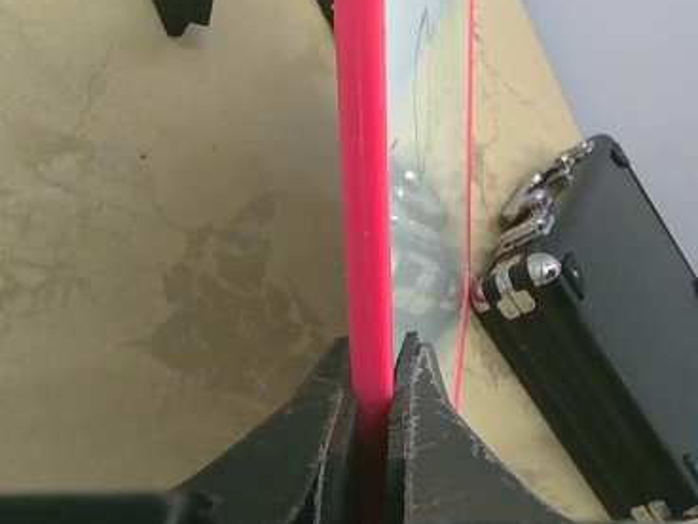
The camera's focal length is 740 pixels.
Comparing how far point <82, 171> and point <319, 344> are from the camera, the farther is point <319, 344>.
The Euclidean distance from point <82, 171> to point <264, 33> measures 0.172 m.
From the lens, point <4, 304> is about 0.249 m away.
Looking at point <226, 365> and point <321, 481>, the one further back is point <226, 365>.
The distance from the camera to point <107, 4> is 0.341 m.
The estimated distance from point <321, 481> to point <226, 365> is 0.219 m.
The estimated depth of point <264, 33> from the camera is 0.425 m.
